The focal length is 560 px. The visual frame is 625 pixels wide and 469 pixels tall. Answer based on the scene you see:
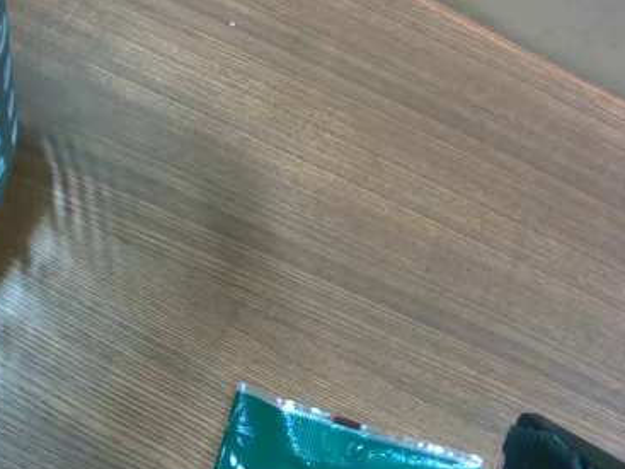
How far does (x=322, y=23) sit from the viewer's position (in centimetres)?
40.1

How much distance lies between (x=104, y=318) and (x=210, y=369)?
0.06m

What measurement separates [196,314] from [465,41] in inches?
11.33

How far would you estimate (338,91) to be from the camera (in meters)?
0.38

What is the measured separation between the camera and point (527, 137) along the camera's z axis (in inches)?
16.30

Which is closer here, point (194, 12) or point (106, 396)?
point (106, 396)

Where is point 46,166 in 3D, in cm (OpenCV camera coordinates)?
(-15.4, -4.0, 30.2)

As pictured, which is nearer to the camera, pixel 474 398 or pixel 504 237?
pixel 474 398

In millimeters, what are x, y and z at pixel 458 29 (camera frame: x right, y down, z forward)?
(106, -151, 435)

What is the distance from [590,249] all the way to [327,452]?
22.7 centimetres

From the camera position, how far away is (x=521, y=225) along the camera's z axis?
38.4cm

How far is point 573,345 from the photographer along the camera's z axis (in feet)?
1.19

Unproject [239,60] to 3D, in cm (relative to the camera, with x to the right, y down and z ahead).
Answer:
(-5.0, -11.6, 36.9)

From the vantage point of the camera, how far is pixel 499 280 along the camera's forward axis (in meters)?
0.36

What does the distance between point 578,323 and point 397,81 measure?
0.20 meters

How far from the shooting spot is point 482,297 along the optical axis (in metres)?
0.35

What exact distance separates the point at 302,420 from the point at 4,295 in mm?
170

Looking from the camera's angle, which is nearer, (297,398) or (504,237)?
(297,398)

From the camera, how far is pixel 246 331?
0.30 meters

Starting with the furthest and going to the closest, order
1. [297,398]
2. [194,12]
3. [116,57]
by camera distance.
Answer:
1. [194,12]
2. [116,57]
3. [297,398]

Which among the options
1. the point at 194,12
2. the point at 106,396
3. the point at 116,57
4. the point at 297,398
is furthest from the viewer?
the point at 194,12

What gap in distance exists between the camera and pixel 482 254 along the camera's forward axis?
0.37 meters

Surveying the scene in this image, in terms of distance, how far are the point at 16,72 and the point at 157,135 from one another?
9.6cm
